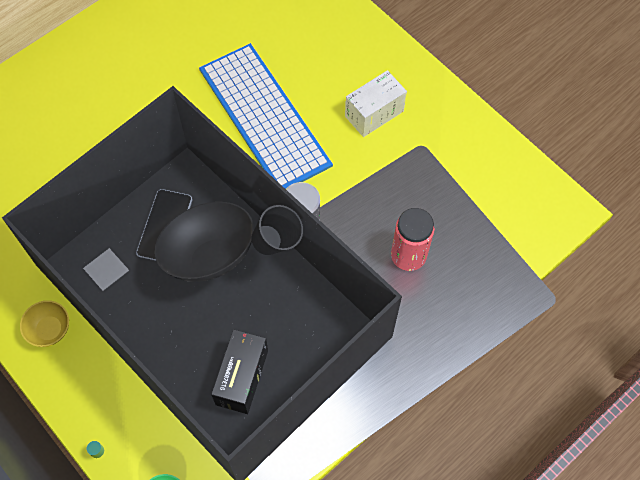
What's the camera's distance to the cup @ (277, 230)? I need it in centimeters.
170 cm
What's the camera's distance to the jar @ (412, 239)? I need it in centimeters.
168 cm
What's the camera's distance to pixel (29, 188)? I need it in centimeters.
189 cm
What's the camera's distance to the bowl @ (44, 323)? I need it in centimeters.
176 cm
